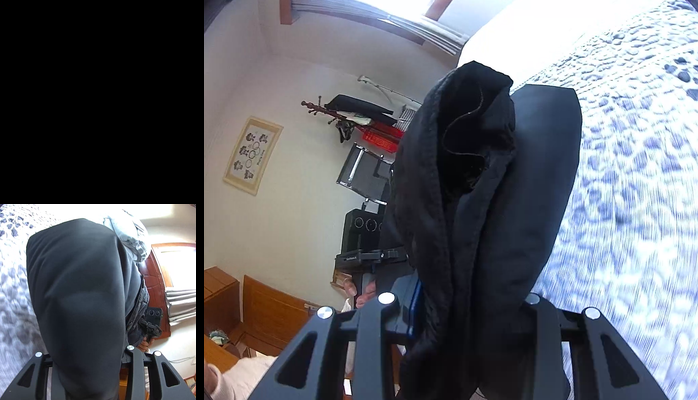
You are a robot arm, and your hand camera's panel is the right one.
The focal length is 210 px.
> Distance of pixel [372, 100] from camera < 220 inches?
yes
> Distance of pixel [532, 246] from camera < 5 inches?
yes
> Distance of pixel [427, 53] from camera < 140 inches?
yes
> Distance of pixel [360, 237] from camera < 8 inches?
no
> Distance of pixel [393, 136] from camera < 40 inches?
no
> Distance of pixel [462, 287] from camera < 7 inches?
yes
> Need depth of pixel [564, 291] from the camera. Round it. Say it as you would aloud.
seven inches
